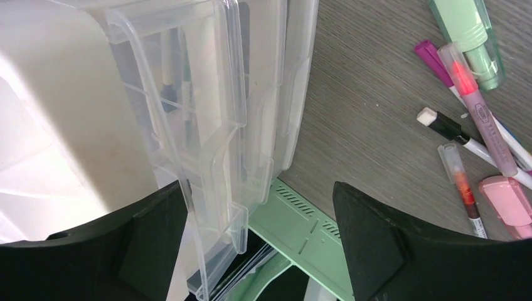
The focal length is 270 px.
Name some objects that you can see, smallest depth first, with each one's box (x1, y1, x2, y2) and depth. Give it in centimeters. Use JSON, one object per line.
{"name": "green glue bottle", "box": [429, 0, 506, 92], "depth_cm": 18.4}
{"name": "purple marker", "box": [437, 43, 518, 177], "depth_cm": 19.4}
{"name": "purple marker", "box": [414, 40, 465, 106], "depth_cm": 20.6}
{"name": "orange marker", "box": [438, 144, 487, 238], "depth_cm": 24.6}

